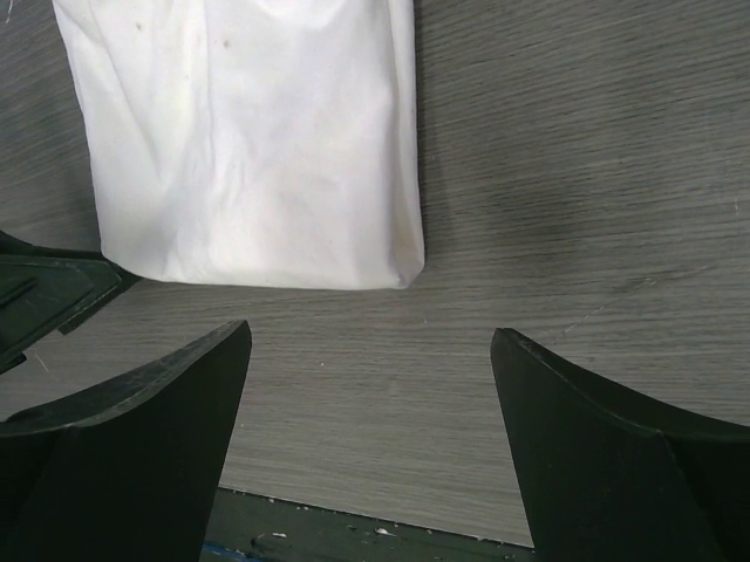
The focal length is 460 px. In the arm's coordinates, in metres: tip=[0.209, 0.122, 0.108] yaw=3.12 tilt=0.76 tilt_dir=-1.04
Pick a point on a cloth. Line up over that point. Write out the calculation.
Cloth: pixel (251, 123)
Where the gripper would land: (456, 275)
Gap right in the image ≈ -0.096 m
Gap up in the image ≈ 0.074 m
Image right, in the arm's axes = (cos(yaw), sin(yaw)) = (cos(3.12), sin(3.12)) = (-1.000, 0.022)
Image up, in the arm's axes = (-sin(yaw), cos(yaw)) = (-0.022, -1.000)
Move = gap right × image right + gap up × image up = -0.096 × (-1.000, 0.022) + 0.074 × (-0.022, -1.000) = (0.094, -0.076) m
Target = tip + move = (0.209, 0.122) + (0.094, -0.076) = (0.303, 0.046) m
Length of the move = √(0.094² + (-0.076)²) = 0.121 m
Already lined up (within 0.02 m)? 0.121 ≥ 0.02, so no
